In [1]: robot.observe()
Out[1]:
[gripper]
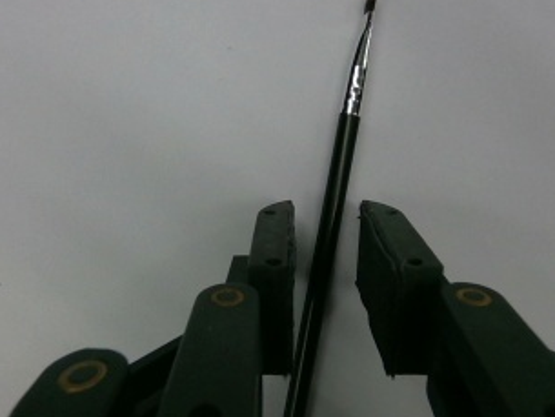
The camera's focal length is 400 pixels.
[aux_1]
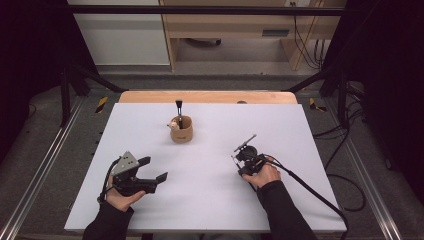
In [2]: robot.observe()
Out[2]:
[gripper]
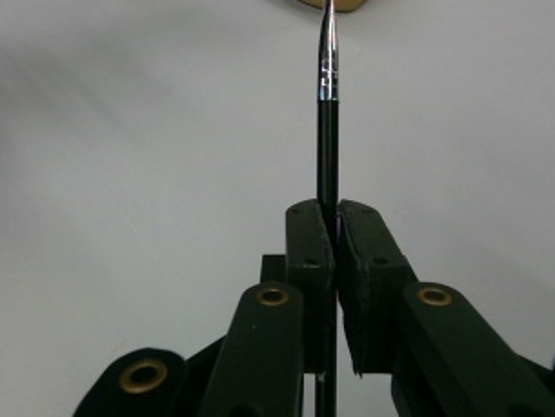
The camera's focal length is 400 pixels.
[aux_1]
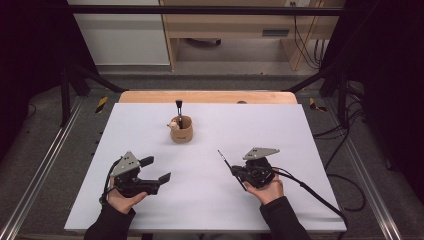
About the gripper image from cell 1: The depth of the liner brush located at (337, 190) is 4.5 inches.
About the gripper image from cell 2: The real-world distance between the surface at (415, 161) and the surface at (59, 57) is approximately 10.8 inches.
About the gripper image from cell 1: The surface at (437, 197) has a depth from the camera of 4.5 inches.
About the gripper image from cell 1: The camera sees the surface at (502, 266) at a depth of 4.4 inches.
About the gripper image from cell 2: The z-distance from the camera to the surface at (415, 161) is 7.9 inches.
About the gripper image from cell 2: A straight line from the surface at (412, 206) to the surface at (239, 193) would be 3.5 inches long.
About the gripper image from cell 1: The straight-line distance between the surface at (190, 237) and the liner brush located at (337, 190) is 1.8 inches.
